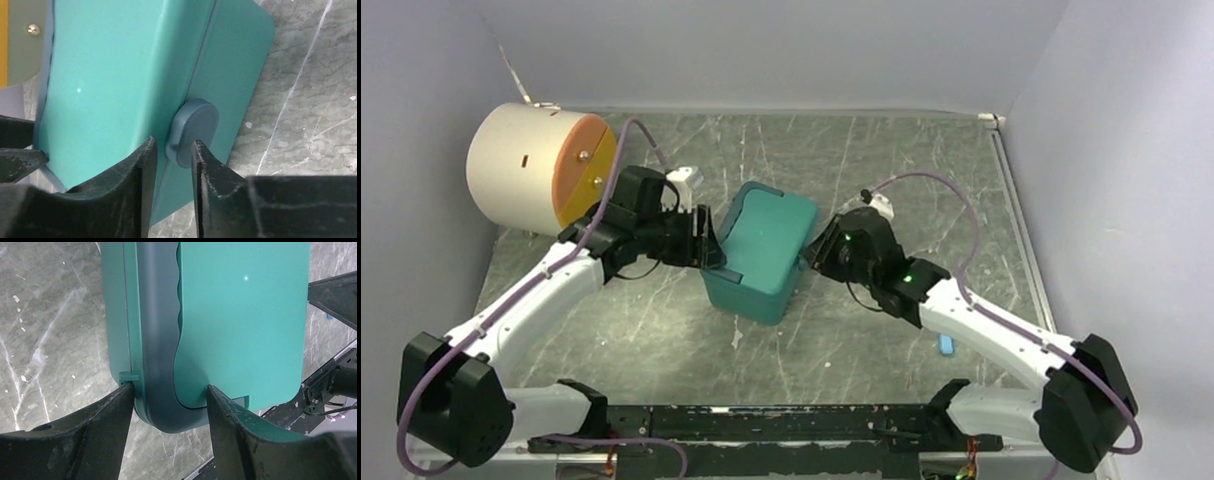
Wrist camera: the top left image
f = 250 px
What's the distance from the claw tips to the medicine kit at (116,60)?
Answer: 6.4 cm
